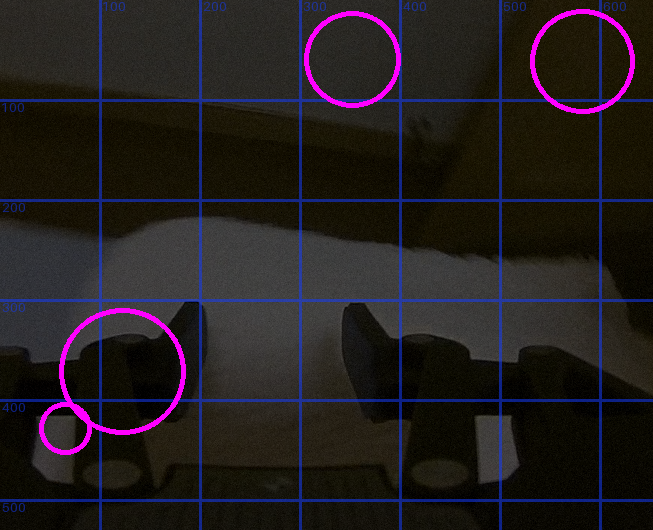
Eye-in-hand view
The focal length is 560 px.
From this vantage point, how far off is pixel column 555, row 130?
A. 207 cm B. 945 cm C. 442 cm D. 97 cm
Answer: D
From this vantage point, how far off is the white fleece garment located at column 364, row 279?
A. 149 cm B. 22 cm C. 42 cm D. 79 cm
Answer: B
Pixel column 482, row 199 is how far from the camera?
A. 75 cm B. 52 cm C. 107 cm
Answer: C
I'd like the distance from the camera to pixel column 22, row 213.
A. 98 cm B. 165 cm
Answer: A
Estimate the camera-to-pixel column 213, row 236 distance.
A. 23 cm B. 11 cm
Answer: A
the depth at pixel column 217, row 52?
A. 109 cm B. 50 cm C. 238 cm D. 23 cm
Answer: A
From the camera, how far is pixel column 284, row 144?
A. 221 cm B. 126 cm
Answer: B
